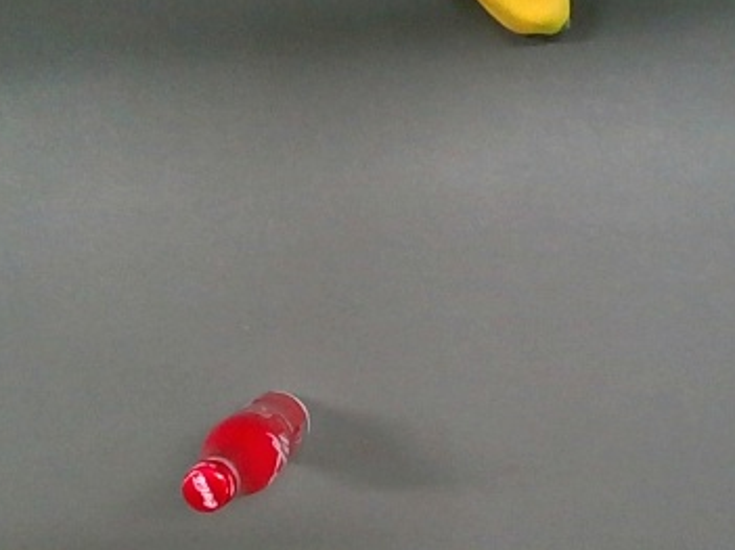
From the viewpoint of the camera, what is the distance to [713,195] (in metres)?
0.581

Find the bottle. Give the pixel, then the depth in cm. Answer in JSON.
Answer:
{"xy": [239, 452], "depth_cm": 48.9}

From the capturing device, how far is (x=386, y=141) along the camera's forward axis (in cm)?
60.2

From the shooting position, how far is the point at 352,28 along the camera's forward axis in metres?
0.596

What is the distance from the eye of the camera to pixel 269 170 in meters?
0.611

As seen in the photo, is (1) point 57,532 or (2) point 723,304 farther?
(1) point 57,532

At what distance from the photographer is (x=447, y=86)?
59.3 cm

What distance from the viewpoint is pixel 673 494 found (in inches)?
23.68

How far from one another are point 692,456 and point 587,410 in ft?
0.283

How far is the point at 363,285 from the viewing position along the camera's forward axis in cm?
61.1

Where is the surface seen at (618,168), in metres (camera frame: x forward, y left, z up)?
(0.585, -0.177, 0.075)

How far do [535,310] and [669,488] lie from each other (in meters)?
0.169

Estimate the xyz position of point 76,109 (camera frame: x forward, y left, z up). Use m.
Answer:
(0.623, 0.207, 0.117)

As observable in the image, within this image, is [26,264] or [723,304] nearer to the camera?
[723,304]

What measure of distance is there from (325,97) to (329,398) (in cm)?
21.9

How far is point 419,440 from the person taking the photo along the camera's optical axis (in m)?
0.613

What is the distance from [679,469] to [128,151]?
0.467 metres
